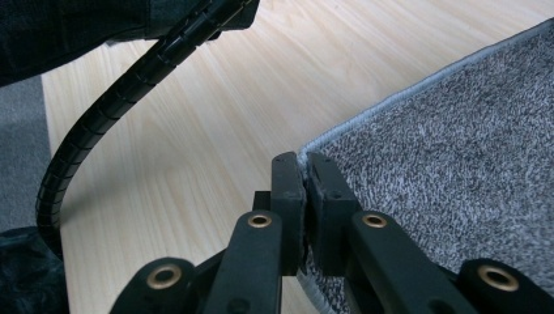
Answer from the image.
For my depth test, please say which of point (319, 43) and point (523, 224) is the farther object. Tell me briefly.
Looks like point (319, 43).

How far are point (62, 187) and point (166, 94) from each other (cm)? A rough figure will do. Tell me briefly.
It's about 11 cm.

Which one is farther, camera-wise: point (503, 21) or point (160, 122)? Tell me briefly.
It's point (503, 21).

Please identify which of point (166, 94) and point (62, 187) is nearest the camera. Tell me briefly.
Point (62, 187) is closest.

